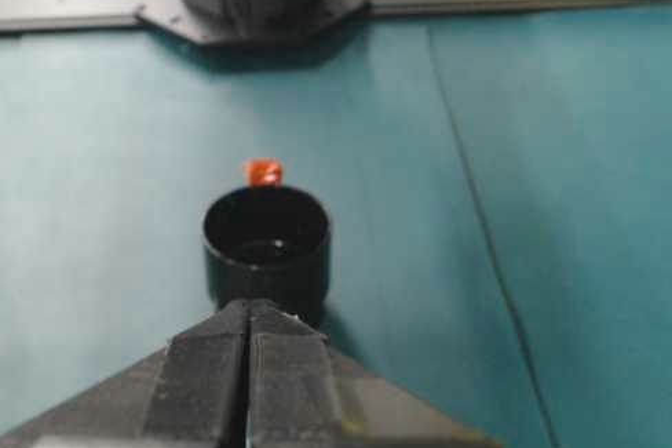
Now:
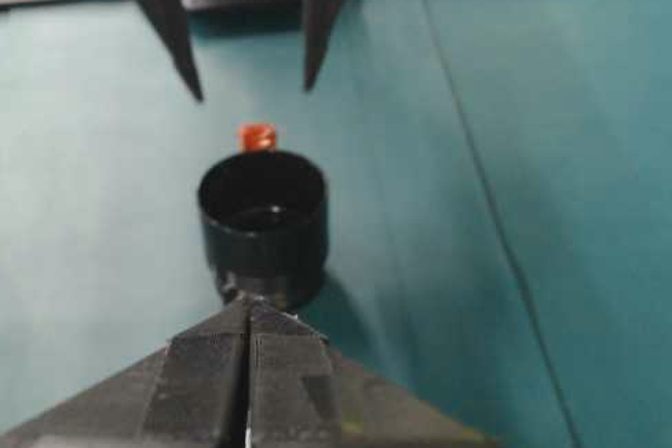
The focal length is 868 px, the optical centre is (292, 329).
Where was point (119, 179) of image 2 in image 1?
[123, 207]
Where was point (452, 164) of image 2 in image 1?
[453, 207]
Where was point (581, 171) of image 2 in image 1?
[580, 219]
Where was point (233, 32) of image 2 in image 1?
[241, 68]
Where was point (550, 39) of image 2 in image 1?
[551, 88]
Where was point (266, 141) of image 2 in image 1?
[271, 176]
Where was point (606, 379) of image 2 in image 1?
[600, 425]
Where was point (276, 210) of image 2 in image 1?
[278, 244]
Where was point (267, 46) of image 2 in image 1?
[274, 83]
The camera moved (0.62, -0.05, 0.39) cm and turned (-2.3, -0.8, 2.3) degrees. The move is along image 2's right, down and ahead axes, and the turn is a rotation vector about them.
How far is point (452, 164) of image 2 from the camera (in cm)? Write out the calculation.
Match in image 1: (453, 207)
Lens distortion: small
Corrected for the turn = (453, 207) rotated by (2.3, 0.8, -2.3) degrees = (461, 164)
Shift in x = 461 − 452 = 9 px, too small to triangulate
Depth ≈ 58.0 cm
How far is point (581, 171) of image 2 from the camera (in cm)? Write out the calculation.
Match in image 1: (580, 219)
Lens distortion: small
Corrected for the turn = (580, 219) rotated by (2.3, 0.8, -2.3) degrees = (590, 171)
Shift in x = 590 − 581 = 9 px, too small to triangulate
Depth ≈ 56.9 cm
